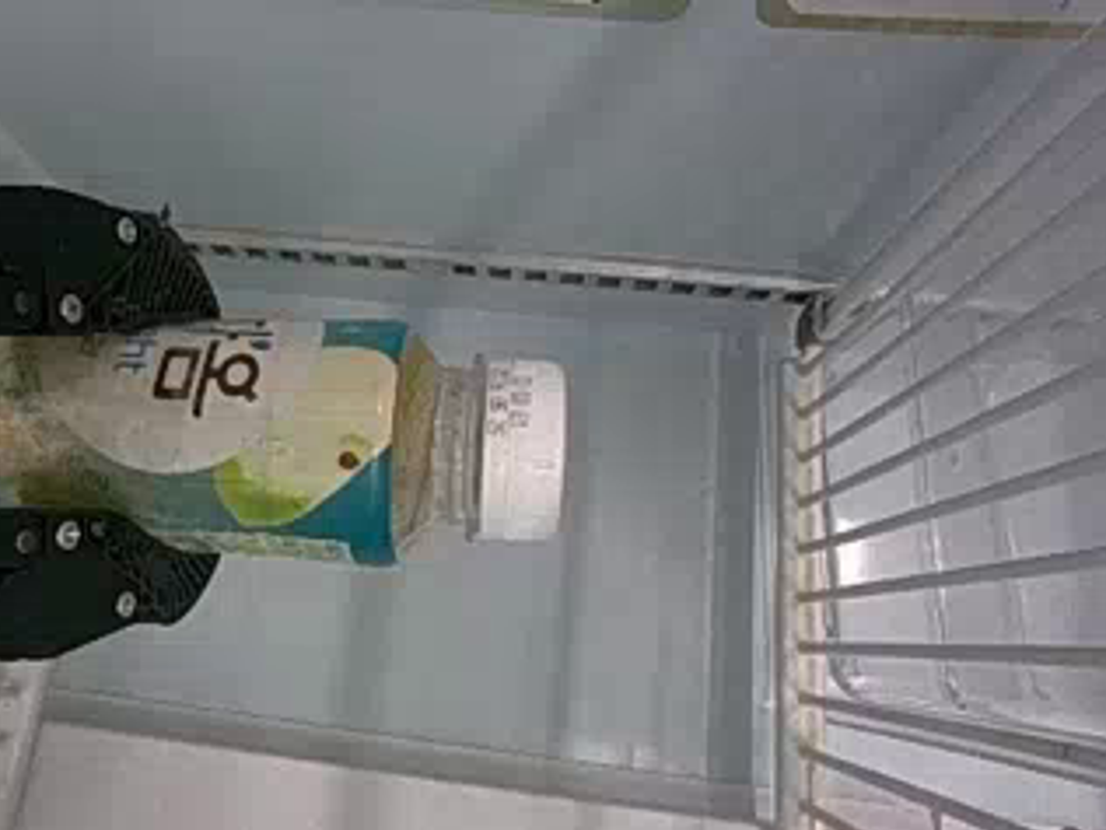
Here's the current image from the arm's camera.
[request] Determine the physical width of the white cap.
[reply] roughly 1.5 cm
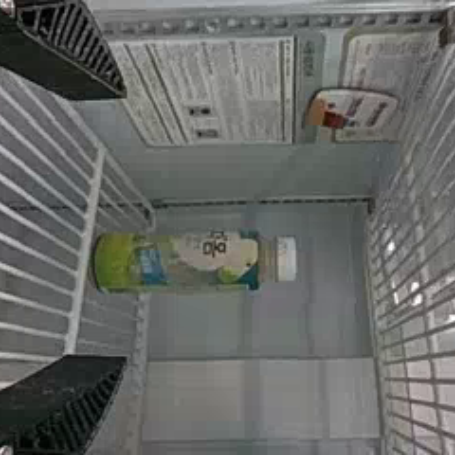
[request] Determine the physical width of the bottle.
[reply] roughly 5.0 cm
